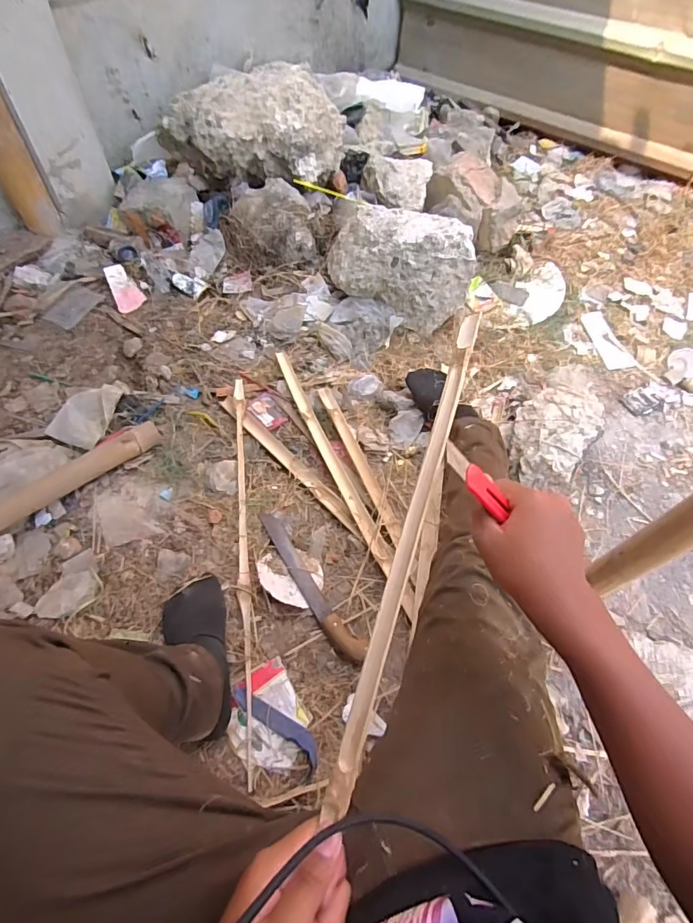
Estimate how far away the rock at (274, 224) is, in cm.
121.9
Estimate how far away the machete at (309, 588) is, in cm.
80.2
